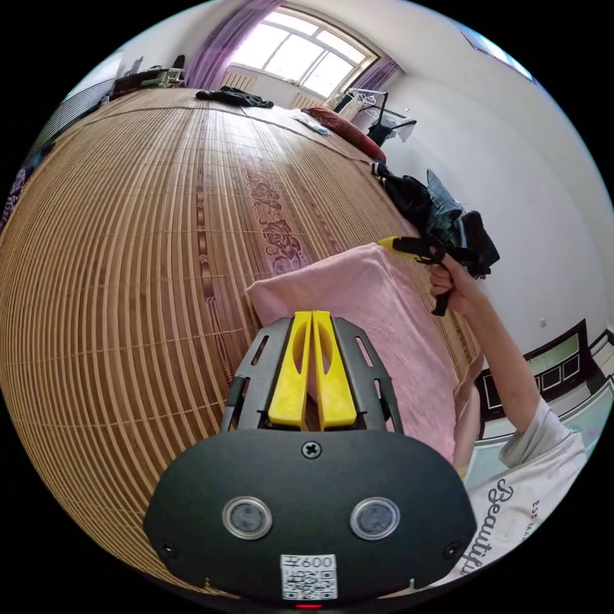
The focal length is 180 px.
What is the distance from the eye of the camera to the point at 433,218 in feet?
3.53

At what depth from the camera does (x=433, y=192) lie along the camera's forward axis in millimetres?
1048

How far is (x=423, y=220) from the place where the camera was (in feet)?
3.75

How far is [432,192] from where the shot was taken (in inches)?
41.50

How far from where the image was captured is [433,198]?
3.443 ft

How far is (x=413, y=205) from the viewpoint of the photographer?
43.55 inches

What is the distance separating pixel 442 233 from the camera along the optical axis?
115.6cm
